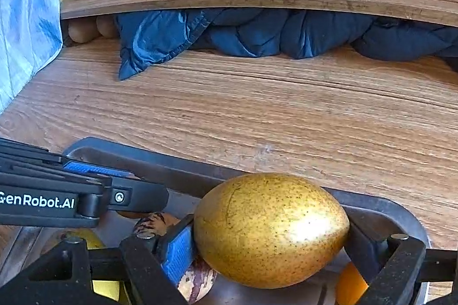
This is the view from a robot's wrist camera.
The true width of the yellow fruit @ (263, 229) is 60 mm.
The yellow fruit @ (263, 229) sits 114 mm from the camera.
